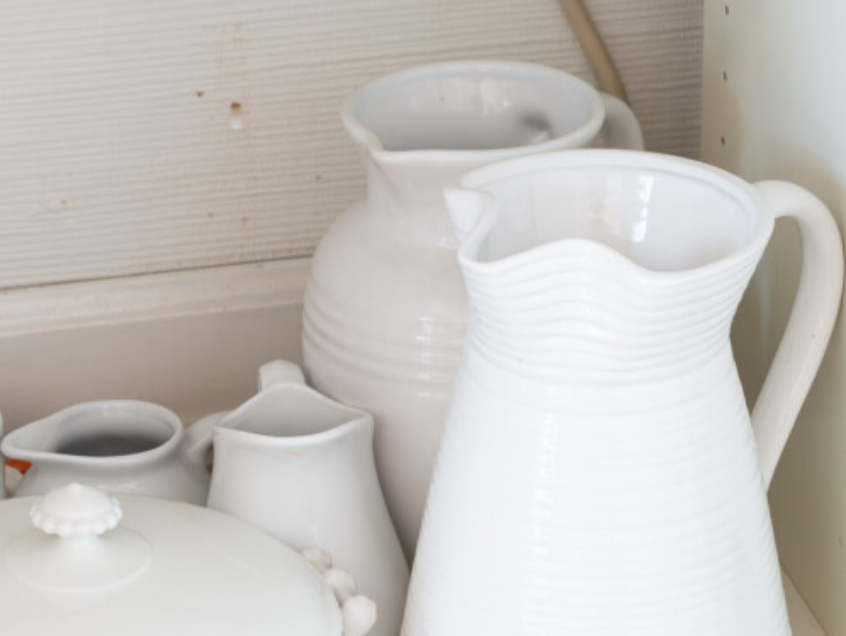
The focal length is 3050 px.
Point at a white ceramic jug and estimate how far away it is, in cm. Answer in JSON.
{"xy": [413, 245], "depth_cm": 149.0}
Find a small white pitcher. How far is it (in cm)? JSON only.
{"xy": [315, 492], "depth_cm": 145.4}
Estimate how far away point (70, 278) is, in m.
1.719
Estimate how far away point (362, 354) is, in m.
1.494
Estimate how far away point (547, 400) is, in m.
1.336
